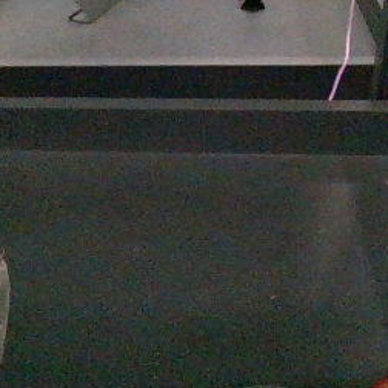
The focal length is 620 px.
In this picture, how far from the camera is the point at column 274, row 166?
79.4 centimetres
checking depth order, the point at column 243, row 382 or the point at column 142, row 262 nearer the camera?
the point at column 243, row 382
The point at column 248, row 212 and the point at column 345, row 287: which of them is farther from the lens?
the point at column 248, row 212
